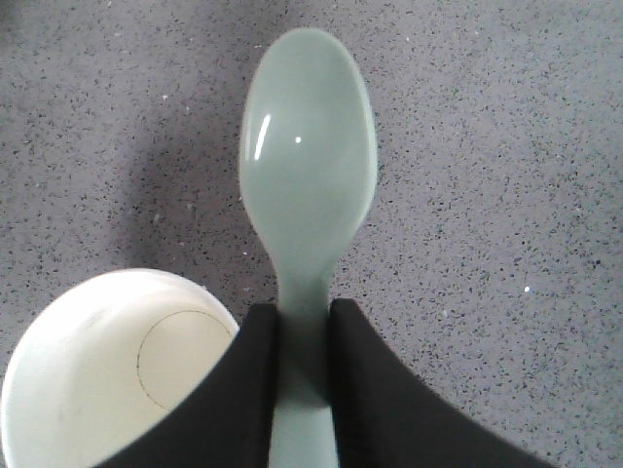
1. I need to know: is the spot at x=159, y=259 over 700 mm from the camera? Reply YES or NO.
NO
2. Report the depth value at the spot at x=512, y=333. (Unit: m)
~0.305 m
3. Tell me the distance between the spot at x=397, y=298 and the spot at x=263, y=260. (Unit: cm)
~8.9 cm
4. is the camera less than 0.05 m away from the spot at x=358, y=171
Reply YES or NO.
NO
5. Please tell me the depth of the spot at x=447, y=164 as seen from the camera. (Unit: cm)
~32.7 cm
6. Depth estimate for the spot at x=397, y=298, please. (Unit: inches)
~12.0 in
